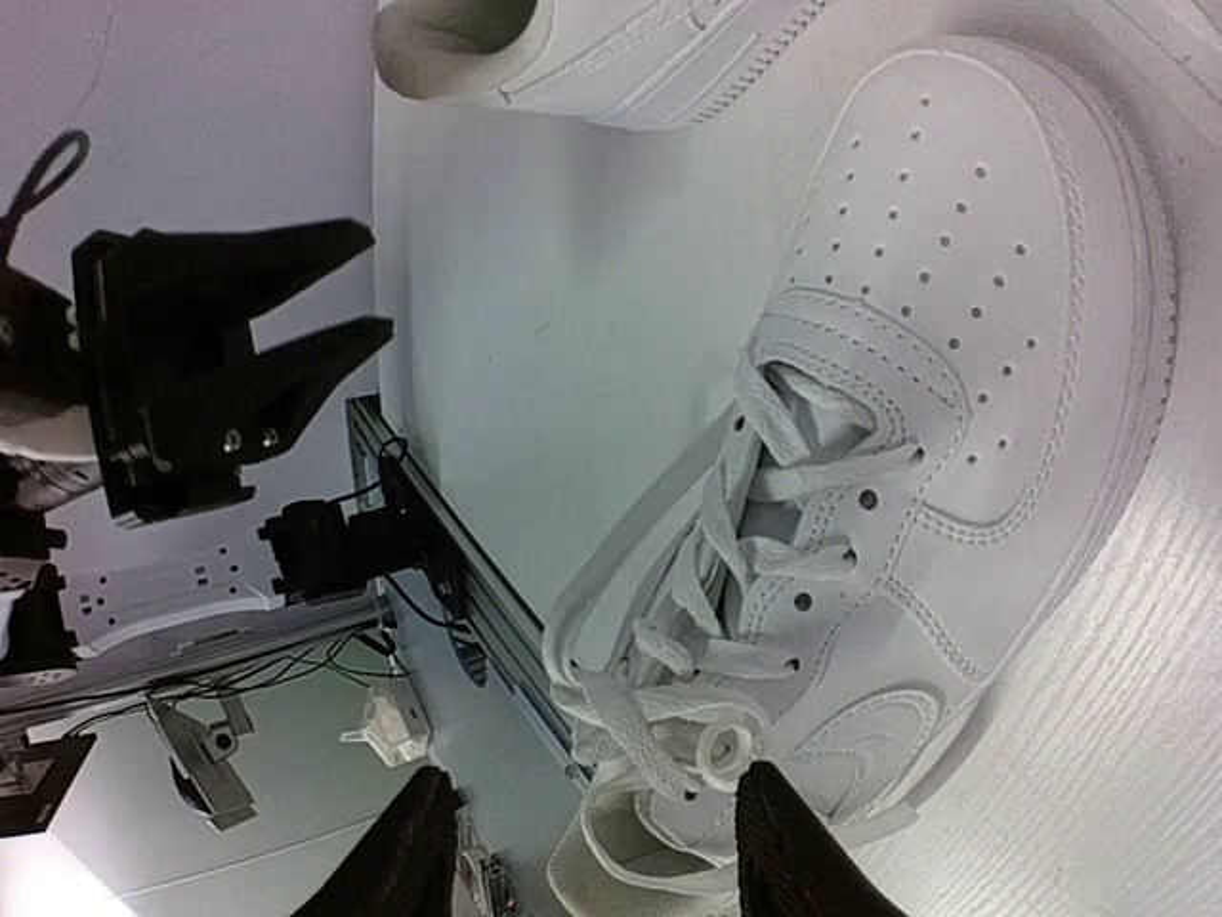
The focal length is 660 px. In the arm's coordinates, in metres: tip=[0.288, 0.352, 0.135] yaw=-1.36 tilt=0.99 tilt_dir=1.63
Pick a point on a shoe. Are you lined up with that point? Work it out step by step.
Shoe: pixel (642, 65)
Spot straight below the gripper: (867, 642)
Error right in the image ~ -0.100 m
Error up in the image ~ 0.133 m
Image right, in the arm's axes = (cos(yaw), sin(yaw)) = (cos(-1.36), sin(-1.36)) = (0.209, -0.978)
Image up, in the arm's axes = (-sin(yaw), cos(yaw)) = (0.978, 0.209)
Move = error right * image right + error up * image up = -0.100 * (0.209, -0.978) + 0.133 * (0.978, 0.209) = (0.109, 0.126) m
New position = tip + move = (0.288, 0.352) + (0.109, 0.126) = (0.397, 0.478) m
Distance to move = sqrt(0.109**2 + 0.126**2) = 0.167 m
Lined up (within 0.02 m)? 0.167 >= 0.02, so no
